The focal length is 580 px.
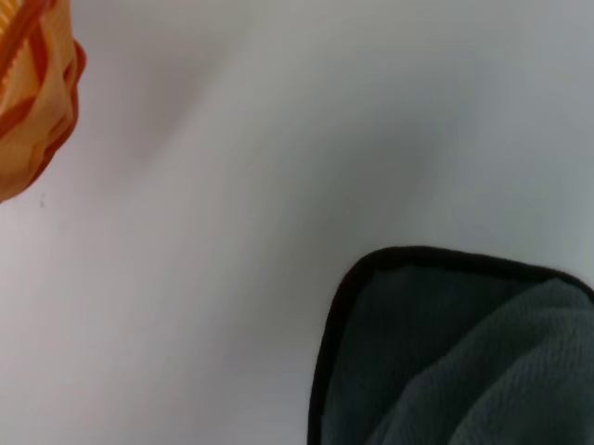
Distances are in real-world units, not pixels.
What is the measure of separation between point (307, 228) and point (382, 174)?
4.0 cm

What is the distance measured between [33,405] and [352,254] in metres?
0.15

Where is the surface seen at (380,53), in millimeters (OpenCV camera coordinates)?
(44, -73, 256)

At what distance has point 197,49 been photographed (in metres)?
0.26

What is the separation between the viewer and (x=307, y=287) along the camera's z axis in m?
0.25

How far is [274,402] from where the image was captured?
247 mm

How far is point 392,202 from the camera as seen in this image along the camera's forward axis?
0.25 m

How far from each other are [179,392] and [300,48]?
0.528ft

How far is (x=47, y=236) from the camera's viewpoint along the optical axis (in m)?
0.26

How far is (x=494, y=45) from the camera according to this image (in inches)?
9.94

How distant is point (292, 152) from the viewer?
256 millimetres

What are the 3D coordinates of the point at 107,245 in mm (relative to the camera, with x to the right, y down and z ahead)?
(-78, 13, 259)

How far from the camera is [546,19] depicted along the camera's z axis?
252 mm

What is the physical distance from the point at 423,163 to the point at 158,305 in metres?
0.13

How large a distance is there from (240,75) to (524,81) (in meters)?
0.12

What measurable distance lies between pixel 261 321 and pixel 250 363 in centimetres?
1.9

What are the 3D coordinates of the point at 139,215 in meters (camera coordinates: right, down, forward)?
(-0.064, -0.001, 0.259)

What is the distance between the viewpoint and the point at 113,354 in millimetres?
255
